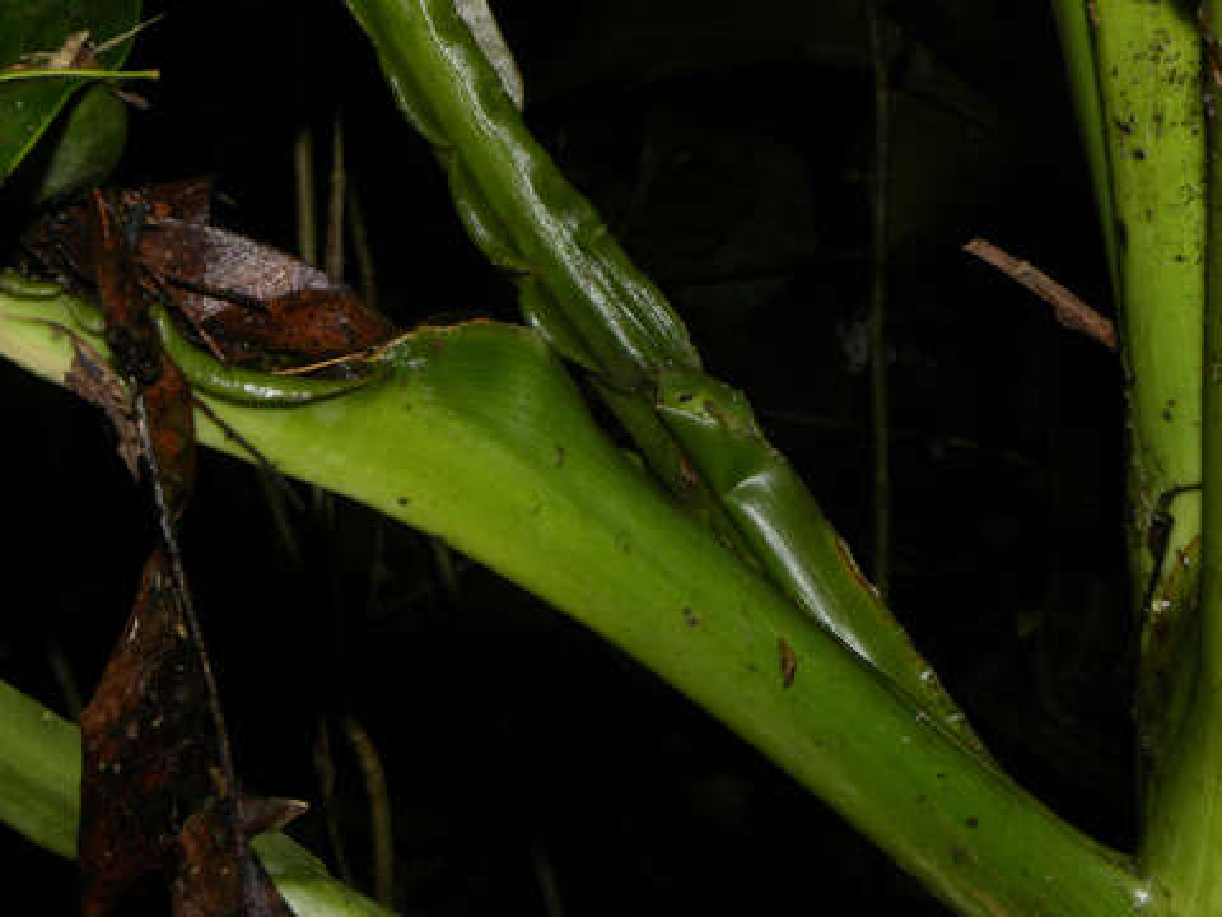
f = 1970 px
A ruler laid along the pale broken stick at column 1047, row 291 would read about 0.05 m.
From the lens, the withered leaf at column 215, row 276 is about 0.54 m away.
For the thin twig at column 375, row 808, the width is 0.01 m.
